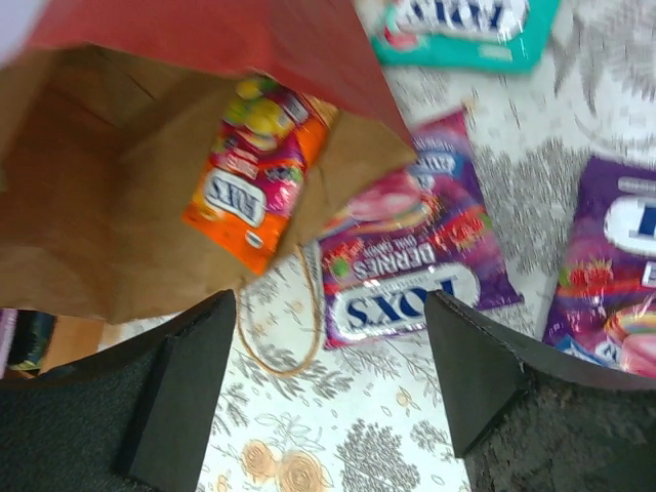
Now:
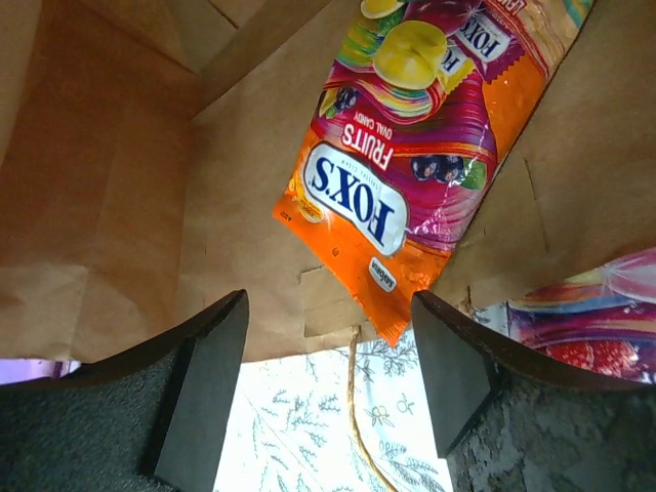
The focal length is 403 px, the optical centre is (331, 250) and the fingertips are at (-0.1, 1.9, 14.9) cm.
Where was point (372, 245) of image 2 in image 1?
[248, 224]
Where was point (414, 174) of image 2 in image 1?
[269, 179]
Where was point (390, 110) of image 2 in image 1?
[255, 147]
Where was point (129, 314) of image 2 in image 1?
[76, 284]
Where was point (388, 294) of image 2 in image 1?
[259, 250]
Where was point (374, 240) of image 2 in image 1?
[249, 220]
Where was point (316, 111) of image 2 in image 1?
[211, 150]
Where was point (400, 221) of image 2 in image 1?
[262, 205]
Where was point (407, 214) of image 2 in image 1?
[265, 201]
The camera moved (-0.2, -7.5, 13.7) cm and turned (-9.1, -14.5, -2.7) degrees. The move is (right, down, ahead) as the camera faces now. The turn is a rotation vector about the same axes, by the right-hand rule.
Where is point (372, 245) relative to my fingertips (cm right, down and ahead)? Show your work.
In image 1: (248, 224)
Lens distortion: small
With the camera's turn undone = (248, 224) rotated by (9.1, 14.5, 2.7) degrees = (353, 158)
Parallax in y = 158 - 245 = -87 px
Pixels from centre = 158 - 250 = -92 px
Depth = (focal length * move down - pixels from centre * move ahead) / parallax = (403 * (-7.5) - (-92) * 13.7) / (-87) = (-3022.5 - (-1260.4)) / (-87) = -1762.1 / (-87) = 20.3 cm
Right of the camera = (x - centre x) * depth / focal length = (372 - 331) * 20.3 / 403 = 2.1 cm
Down from the camera = (y - centre y) * depth / focal length = (245 - 250) * 20.3 / 403 = -0.3 cm
Offset = (right, down, depth) - fingertips = (2.1, -0.3, 20.3) - (-0.1, 1.9, 14.9) = (2.2, -2.2, 5.4) cm
Would closing now pinch that exact spot? no
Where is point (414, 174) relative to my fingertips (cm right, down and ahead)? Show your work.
In image 1: (269, 179)
Lens distortion: small
With the camera's turn undone = (269, 179) rotated by (9.1, 14.5, 2.7) degrees = (376, 110)
Parallax in y = 110 - 174 = -64 px
Pixels from centre = 110 - 250 = -140 px
Depth = (focal length * move down - pixels from centre * move ahead) / parallax = (403 * (-7.5) - (-140) * 13.7) / (-64) = (-3022.5 - (-1918)) / (-64) = -1104.5 / (-64) = 17.3 cm
Right of the camera = (x - centre x) * depth / focal length = (414 - 331) * 17.3 / 403 = 3.6 cm
Down from the camera = (y - centre y) * depth / focal length = (174 - 250) * 17.3 / 403 = -3.3 cm
Offset = (right, down, depth) - fingertips = (3.6, -3.3, 17.3) - (-0.1, 1.9, 14.9) = (3.7, -5.2, 2.4) cm
Would closing now pinch that exact spot? no
